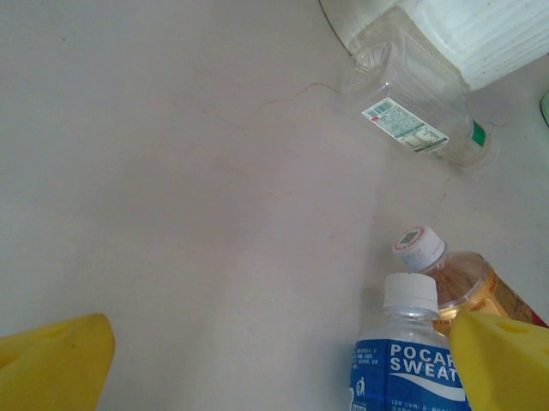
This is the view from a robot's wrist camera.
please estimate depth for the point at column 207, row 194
Roughly 20.1 centimeters.

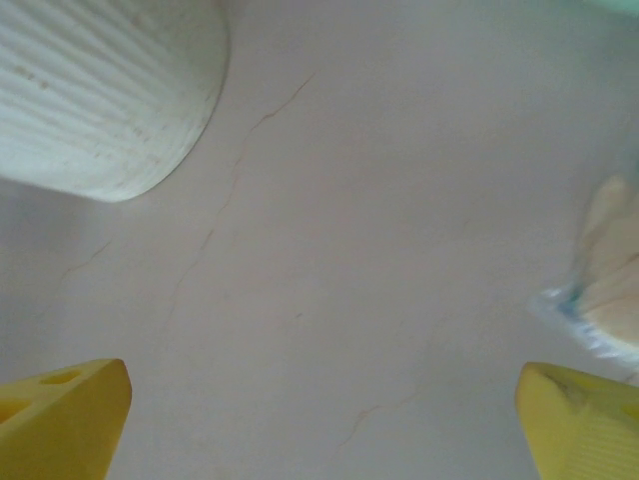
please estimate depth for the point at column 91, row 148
Roughly 25.7 centimeters.

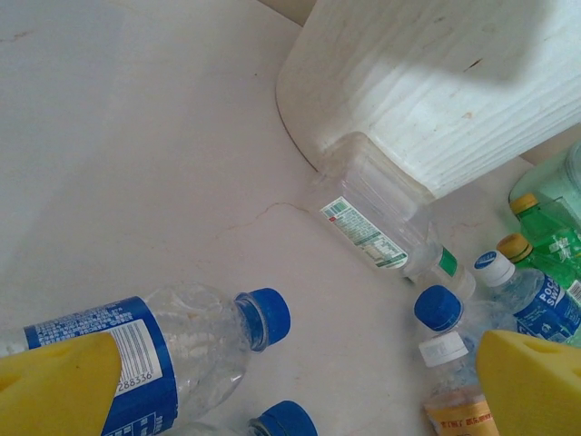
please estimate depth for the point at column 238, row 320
Roughly 16.8 centimeters.

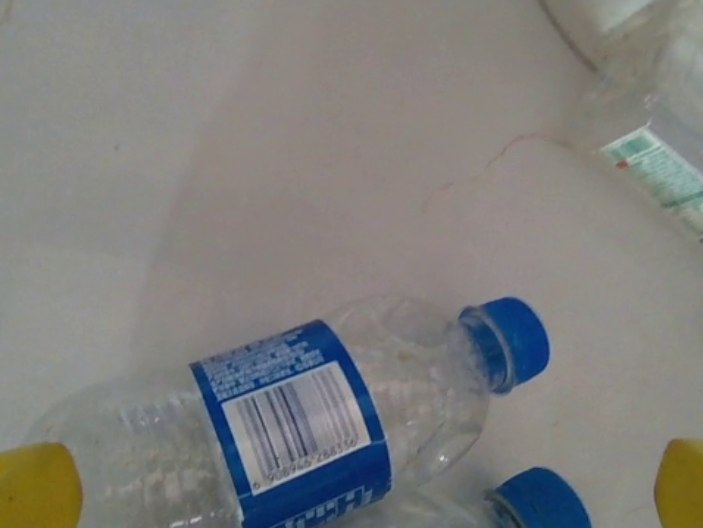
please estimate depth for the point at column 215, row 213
Roughly 22.0 centimeters.

